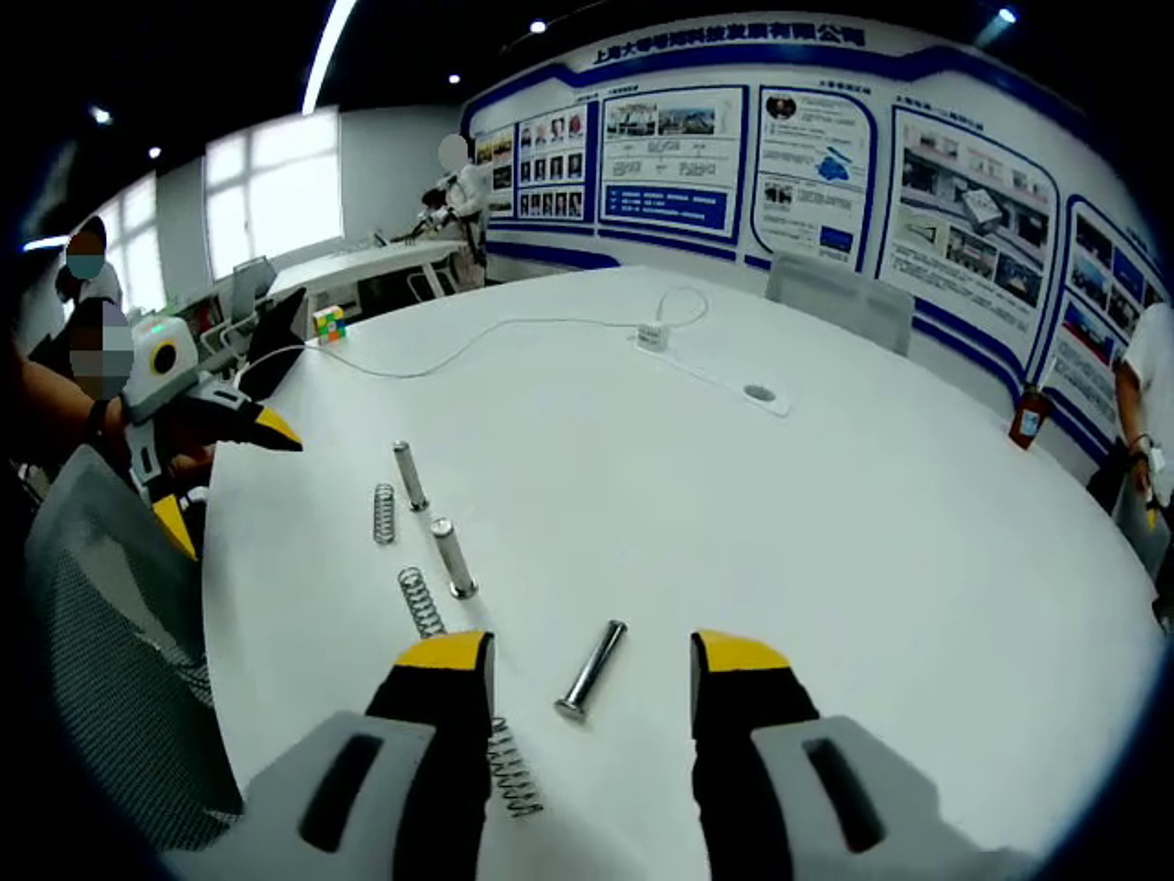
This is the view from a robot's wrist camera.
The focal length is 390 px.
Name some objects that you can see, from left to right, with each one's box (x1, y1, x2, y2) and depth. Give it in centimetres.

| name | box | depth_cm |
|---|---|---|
| white desk | [268, 240, 460, 338] | 145.2 |
| colorful puzzle cube | [314, 305, 347, 343] | 56.3 |
| metal spring | [372, 483, 394, 545] | 26.3 |
| metal pin | [393, 440, 429, 512] | 23.3 |
| metal spring | [398, 567, 446, 639] | 19.3 |
| gray mesh chair | [405, 255, 459, 303] | 214.9 |
| metal pin | [431, 518, 477, 600] | 20.5 |
| metal pin | [554, 620, 627, 719] | 15.3 |
| white power adapter | [637, 321, 670, 352] | 50.1 |
| gray mesh chair | [767, 255, 915, 356] | 75.9 |

